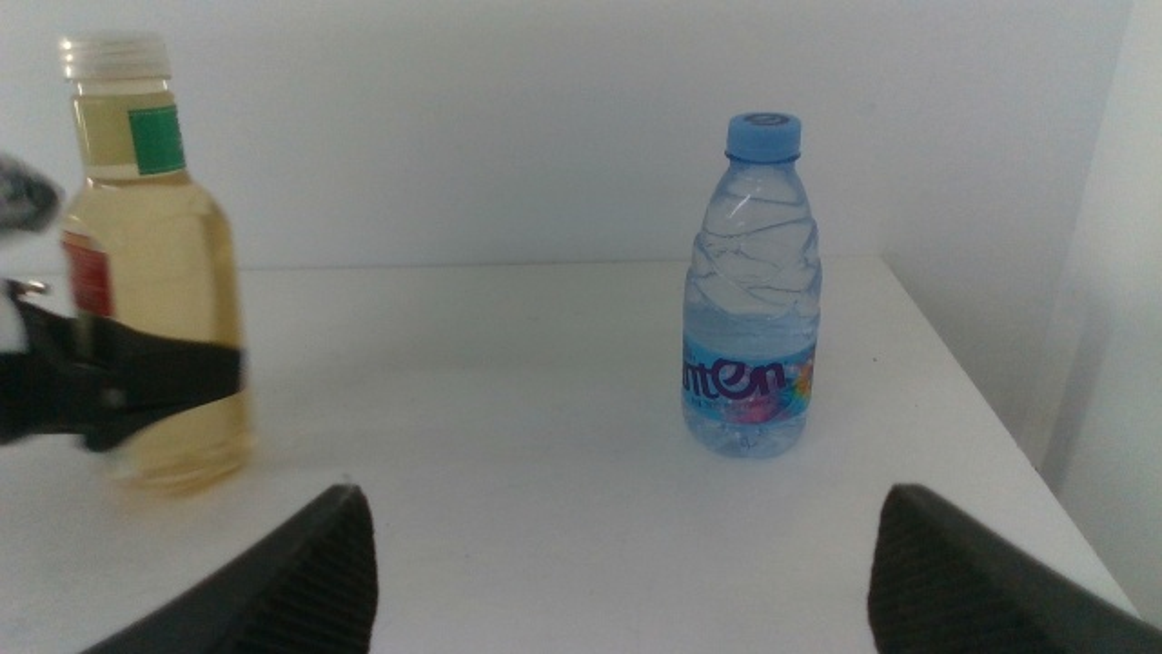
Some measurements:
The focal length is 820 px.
So how long's the bottle located at x=756, y=273?
[1] 66 mm [2] 105 mm [3] 42 mm [4] 166 mm
4
Could you tell me whether the bottle located at x=756, y=273 would fit into a gap 100 mm wide?
[1] No [2] Yes
2
